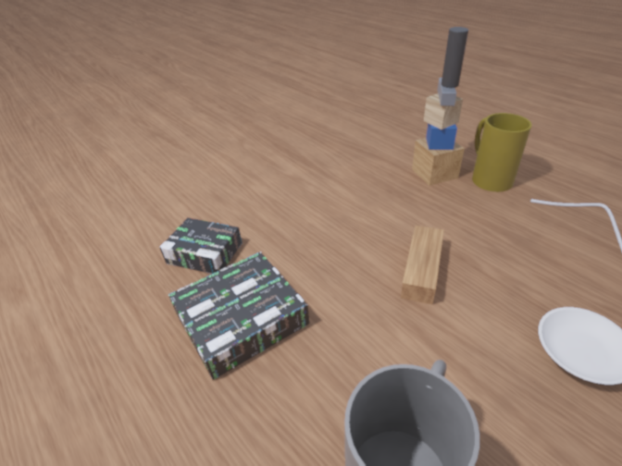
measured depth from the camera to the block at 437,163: 66.2 cm
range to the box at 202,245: 55.4 cm
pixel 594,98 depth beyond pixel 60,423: 51.0 cm
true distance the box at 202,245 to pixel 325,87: 65.4 cm
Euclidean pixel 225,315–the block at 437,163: 41.8 cm
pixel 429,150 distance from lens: 66.4 cm
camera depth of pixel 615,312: 46.7 cm
